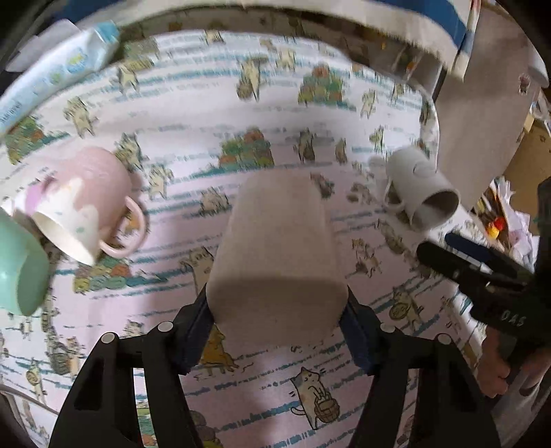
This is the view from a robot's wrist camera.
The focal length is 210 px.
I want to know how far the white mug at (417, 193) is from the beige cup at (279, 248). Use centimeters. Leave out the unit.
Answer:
21.7
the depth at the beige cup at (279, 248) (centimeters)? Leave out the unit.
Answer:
9.4
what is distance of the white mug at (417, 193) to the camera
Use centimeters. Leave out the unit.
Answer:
21.4
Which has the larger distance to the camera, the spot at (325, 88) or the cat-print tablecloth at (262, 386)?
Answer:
spot at (325, 88)
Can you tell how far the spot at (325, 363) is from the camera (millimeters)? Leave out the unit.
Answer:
136
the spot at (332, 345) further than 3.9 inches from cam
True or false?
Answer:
True.
